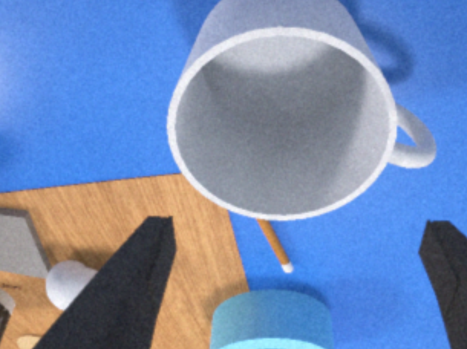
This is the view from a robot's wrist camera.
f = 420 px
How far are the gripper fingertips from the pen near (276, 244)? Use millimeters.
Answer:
178 mm
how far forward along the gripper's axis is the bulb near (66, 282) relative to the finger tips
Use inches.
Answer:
4.6 in
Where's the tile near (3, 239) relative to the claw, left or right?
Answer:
left
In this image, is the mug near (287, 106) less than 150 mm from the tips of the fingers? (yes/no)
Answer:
yes
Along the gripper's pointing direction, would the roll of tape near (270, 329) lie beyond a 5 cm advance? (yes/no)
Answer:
yes
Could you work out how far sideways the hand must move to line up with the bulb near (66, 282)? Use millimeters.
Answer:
left 173 mm
